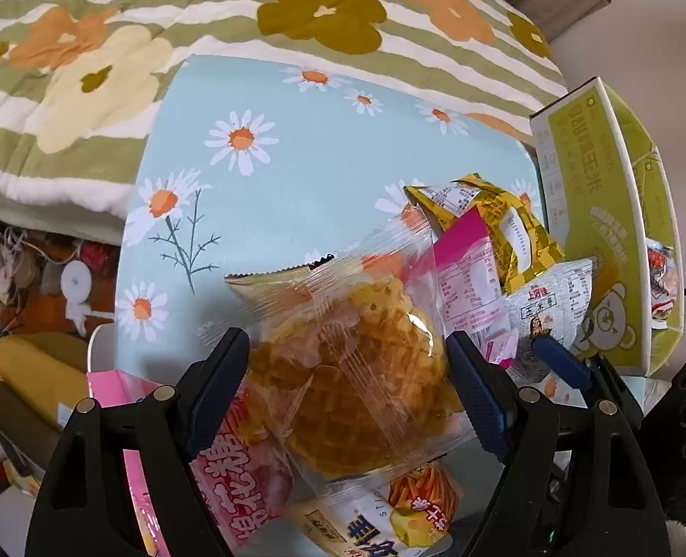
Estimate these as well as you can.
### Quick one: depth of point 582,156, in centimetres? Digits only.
22.0

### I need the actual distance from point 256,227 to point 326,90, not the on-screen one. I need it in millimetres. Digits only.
135

